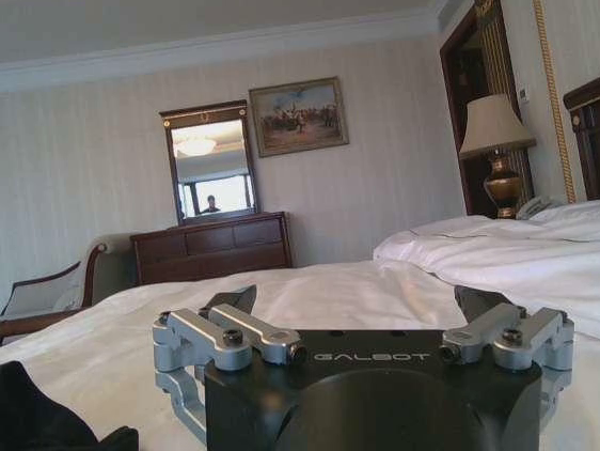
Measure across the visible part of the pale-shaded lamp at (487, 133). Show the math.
Actual size: about 56.2 cm
Opposite edges: (468, 103), (520, 185)
Size in the image = sqrt((520 - 468)^2 + (185 - 103)^2) = 97 px
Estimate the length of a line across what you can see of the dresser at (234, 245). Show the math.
Actual size: about 113.9 cm
Opposite edges: (136, 260), (288, 237)
Size in the image = sqrt((288 - 136)^2 + (260 - 237)^2) = 154 px
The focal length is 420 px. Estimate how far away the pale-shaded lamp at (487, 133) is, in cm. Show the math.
Depth = focal length * actual size / size in the image = 420 * 56.2 / 97 = 243.3 cm
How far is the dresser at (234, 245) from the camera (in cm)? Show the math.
Depth = focal length * actual size / size in the image = 420 * 113.9 / 154 = 310.6 cm
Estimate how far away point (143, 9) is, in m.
3.00
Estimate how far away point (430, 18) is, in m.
3.75
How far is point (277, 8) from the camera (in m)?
3.31
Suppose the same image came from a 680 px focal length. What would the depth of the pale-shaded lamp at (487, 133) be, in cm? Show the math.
Depth = focal length * actual size / size in the image = 680 * 56.2 / 97 = 394.0 cm
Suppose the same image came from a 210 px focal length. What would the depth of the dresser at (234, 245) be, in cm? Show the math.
Depth = focal length * actual size / size in the image = 210 * 113.9 / 154 = 155.3 cm
